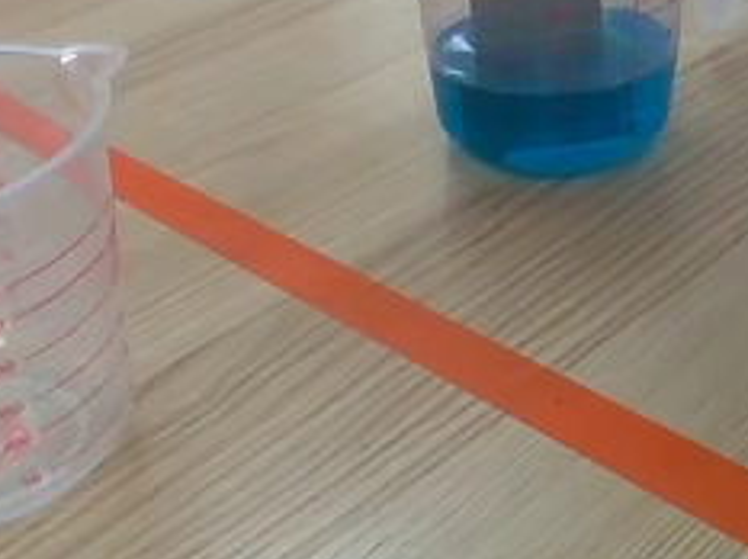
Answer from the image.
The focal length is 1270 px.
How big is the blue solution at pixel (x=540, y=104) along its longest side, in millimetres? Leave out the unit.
74
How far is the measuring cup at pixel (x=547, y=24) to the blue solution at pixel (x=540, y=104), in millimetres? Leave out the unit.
28
